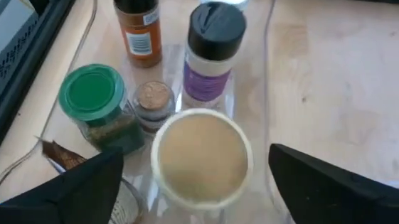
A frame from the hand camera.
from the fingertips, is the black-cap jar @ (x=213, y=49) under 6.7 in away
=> yes
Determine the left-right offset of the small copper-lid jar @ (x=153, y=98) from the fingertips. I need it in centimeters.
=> 2.7 cm to the left, approximately.
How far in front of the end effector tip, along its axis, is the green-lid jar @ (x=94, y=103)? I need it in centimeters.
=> Roughly 3.8 cm ahead of the tips.
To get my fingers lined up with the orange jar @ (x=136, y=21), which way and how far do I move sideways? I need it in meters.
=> Should be 0.045 m to the left.
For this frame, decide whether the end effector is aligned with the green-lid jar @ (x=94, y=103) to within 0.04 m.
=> no
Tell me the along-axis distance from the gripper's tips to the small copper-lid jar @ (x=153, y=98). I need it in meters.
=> 0.097 m in the pointing direction.
